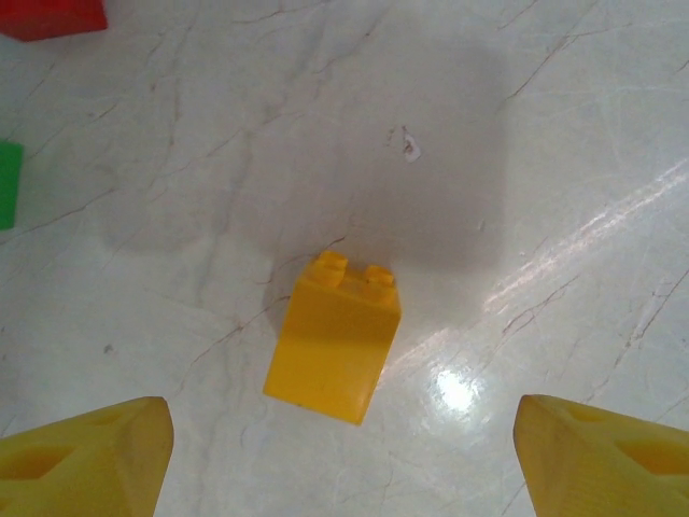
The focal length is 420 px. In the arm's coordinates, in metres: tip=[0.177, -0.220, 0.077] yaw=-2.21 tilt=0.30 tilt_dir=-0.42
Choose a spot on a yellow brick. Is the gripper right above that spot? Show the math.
Yellow brick: at (342, 312)
Where the gripper would land: (348, 364)
Gap right in the picture ~ -0.001 m
Gap up in the picture ~ 0.015 m
Picture right, in the arm's axes = (cos(yaw), sin(yaw)) = (cos(-2.21), sin(-2.21)) = (-0.597, -0.803)
Picture up, in the arm's axes = (-sin(yaw), cos(yaw)) = (0.803, -0.597)
Move = gap right * picture right + gap up * picture up = -0.001 * (-0.597, -0.803) + 0.015 * (0.803, -0.597) = (0.013, -0.008) m
Target = tip + move = (0.177, -0.220) + (0.013, -0.008) = (0.190, -0.228) m
Distance to move = sqrt(0.013**2 + (-0.008)**2) = 0.015 m
Lined up (within 0.02 m)? 0.015 < 0.02, so yes
